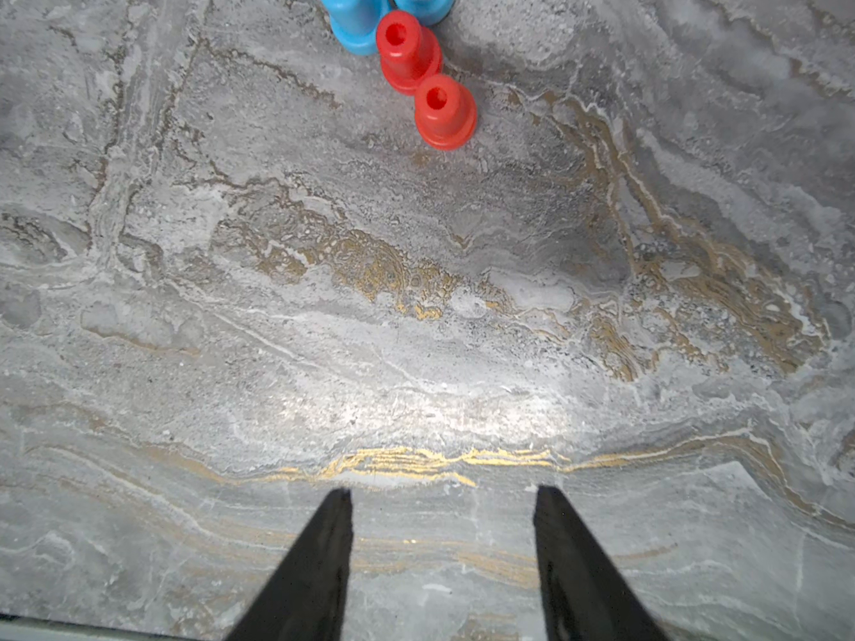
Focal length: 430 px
[request] Tell me whether the jaws would still fall short of the red cap at (447,113) once pushed 5 inches along their axis. Format: JSON
[reply] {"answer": false}
[request] The red cap at (447,113) — how much sideways and how much up or down to line up? Use inches. Format: JSON Count left and down as positive.
[reply] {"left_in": 0.1, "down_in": -2.6}
